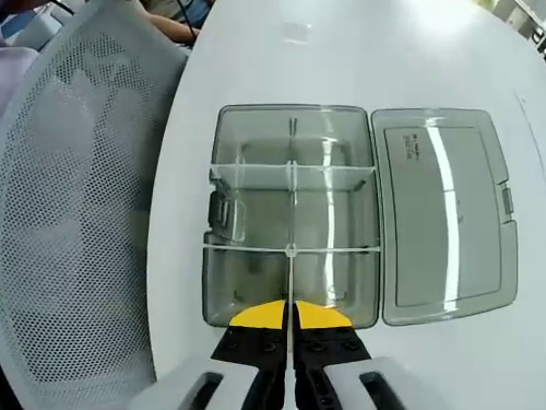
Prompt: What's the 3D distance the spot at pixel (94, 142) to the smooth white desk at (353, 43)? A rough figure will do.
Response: 33 cm

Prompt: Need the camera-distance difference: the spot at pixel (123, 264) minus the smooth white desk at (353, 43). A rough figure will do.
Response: -4 cm

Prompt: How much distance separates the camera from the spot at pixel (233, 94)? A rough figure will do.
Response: 23 cm

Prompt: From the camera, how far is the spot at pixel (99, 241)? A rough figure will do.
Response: 18 cm

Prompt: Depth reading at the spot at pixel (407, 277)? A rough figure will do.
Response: 14 cm

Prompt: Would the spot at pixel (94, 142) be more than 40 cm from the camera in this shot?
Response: nope

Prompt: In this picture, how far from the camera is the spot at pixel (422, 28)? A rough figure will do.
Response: 25 cm

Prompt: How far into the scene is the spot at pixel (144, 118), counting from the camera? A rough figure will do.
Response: 22 cm

